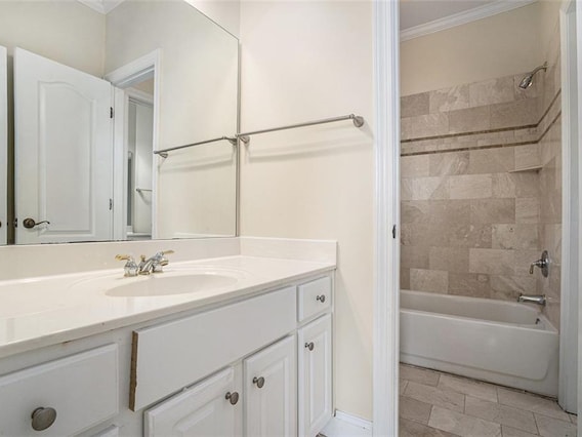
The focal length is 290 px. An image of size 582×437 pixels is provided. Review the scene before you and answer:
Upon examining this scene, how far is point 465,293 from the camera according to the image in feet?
8.11

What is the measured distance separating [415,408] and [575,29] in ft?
7.22

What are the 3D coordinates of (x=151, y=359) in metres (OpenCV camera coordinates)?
(-0.29, 0.29, 0.61)

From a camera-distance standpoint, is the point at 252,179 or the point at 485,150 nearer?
the point at 252,179

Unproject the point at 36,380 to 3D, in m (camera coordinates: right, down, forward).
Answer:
(-0.40, 0.25, 0.46)

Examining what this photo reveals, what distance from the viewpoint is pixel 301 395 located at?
111cm

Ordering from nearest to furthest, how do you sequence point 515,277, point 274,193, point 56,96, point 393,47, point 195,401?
point 195,401 < point 56,96 < point 393,47 < point 274,193 < point 515,277

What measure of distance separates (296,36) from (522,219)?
2114mm

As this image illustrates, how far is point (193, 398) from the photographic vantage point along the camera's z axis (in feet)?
2.30

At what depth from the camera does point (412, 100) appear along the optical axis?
2.67m

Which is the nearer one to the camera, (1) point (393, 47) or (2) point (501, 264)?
(1) point (393, 47)

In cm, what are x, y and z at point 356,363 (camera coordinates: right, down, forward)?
(29, 65, 133)

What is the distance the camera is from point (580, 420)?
2.78 feet

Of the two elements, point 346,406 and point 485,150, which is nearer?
point 346,406

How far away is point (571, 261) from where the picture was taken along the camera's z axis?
5.37 ft

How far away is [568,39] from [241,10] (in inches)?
71.1

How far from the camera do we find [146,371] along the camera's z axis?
0.60 m

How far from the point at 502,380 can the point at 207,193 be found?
2.12 metres

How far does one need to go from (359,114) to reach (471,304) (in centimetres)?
194

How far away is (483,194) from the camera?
242 centimetres

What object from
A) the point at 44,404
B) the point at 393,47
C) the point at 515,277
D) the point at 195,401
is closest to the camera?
the point at 44,404

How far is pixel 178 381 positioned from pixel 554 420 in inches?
76.8

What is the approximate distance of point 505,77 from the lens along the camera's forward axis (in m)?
2.32
